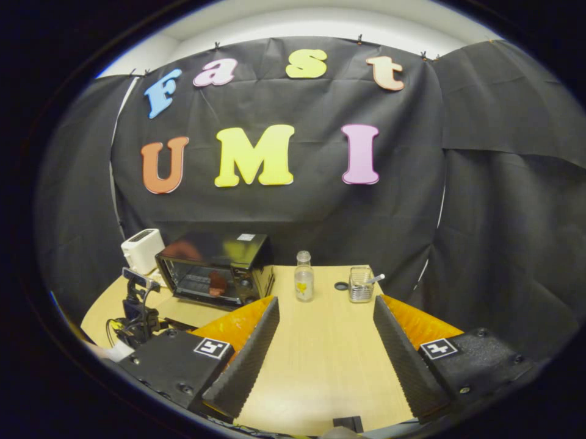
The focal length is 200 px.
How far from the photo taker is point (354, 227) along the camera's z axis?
860 millimetres

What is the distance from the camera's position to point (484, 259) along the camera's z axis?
1.519 ft

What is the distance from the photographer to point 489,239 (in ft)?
1.463

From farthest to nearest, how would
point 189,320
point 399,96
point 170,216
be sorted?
1. point 170,216
2. point 399,96
3. point 189,320

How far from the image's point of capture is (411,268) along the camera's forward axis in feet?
2.930

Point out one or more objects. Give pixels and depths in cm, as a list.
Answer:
- counter (323, 360): 35.4 cm

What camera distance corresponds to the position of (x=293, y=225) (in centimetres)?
88.1

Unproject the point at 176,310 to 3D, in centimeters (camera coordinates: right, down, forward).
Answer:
(-43.2, 35.1, 53.0)

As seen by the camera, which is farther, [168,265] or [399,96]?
[399,96]

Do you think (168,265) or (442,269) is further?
(442,269)

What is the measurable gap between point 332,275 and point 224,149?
0.780 m

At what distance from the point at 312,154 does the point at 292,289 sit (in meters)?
0.624

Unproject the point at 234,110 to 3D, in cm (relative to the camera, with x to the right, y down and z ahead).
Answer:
(-29.7, -56.9, 74.7)

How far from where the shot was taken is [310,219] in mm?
867

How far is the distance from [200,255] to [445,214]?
3.414 feet

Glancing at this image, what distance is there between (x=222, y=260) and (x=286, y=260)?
18.03 inches

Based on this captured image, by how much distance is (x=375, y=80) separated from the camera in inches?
24.88

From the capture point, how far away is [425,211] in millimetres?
792
